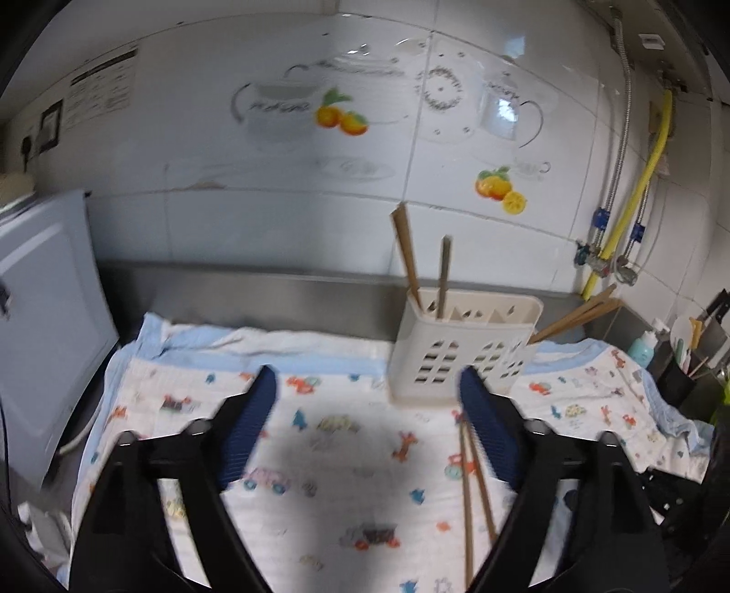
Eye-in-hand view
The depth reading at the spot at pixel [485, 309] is 34.5 cm.
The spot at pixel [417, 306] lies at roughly 28.3 cm from the camera.
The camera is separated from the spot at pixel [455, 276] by 42.4 cm.
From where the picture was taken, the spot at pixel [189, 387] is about 29.4 cm away.
